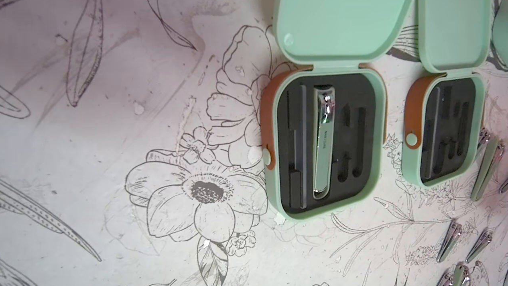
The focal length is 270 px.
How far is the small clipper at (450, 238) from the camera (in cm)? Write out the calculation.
True size ≈ 5.5 cm
Edges: (440, 262), (458, 223)
Size in the image = √((458 − 440)² + (262 − 223)²) = 43 px
Distance = focal length × true size / size in the image = 270 × 5.5 / 43 = 34.5 cm
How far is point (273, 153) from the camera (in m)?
0.188
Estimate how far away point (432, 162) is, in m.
0.286
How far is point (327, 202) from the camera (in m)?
0.232
